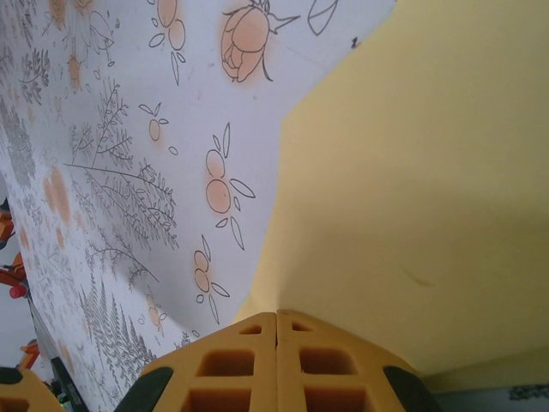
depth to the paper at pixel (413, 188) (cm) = 6.0
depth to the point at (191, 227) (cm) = 12.2
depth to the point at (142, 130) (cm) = 13.4
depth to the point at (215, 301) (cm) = 12.1
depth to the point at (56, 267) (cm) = 34.0
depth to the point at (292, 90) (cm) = 7.6
